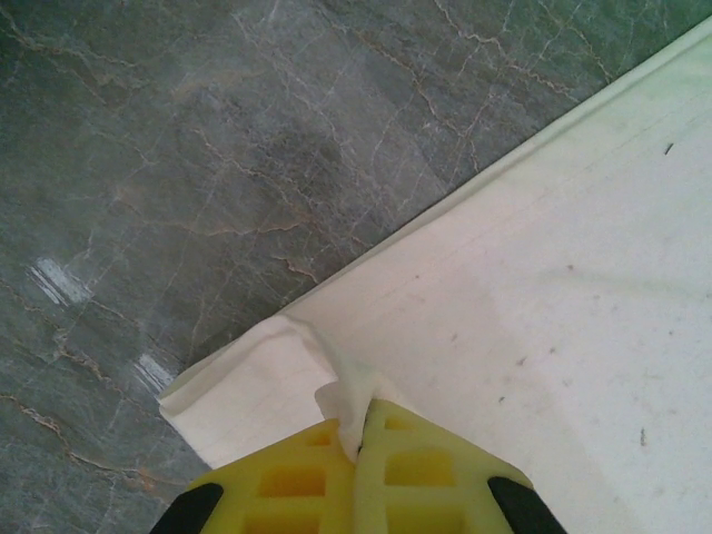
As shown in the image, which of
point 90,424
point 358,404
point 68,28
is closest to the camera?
point 358,404

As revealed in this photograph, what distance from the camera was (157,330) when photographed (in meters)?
0.152

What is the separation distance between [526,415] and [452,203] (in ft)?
0.305

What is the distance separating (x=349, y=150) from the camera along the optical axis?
0.479 feet

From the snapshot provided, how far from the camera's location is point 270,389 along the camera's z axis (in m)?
0.160

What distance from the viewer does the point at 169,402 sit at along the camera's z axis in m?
0.157

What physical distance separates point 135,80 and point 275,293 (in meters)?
0.080

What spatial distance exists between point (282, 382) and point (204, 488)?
9.7 centimetres

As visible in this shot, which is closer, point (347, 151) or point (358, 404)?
point (358, 404)

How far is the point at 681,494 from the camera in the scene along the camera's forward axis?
19.5 centimetres

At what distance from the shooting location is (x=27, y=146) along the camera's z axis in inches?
5.29

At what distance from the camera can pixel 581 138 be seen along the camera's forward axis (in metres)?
0.154

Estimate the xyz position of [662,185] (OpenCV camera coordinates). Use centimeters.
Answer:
(11.6, -3.1, 16.2)

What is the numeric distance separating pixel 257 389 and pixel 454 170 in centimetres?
10.5

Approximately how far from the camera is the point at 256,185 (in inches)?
5.70

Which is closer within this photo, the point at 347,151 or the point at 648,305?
the point at 347,151

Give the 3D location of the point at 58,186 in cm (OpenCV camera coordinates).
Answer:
(-9.3, -2.6, 13.8)

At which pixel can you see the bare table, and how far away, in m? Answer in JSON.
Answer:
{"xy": [167, 166], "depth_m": 0.140}
